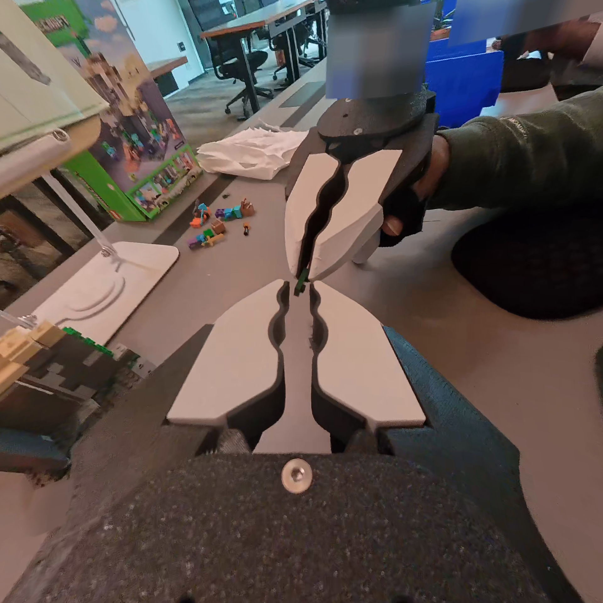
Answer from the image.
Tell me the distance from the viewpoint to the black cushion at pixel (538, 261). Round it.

0.25 m

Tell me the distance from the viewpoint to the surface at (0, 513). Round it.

0.21 m

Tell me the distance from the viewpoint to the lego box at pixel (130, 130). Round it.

0.43 m

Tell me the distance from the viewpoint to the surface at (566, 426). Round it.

0.18 m

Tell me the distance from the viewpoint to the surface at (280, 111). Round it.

0.78 m

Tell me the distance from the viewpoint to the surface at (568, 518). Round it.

0.15 m

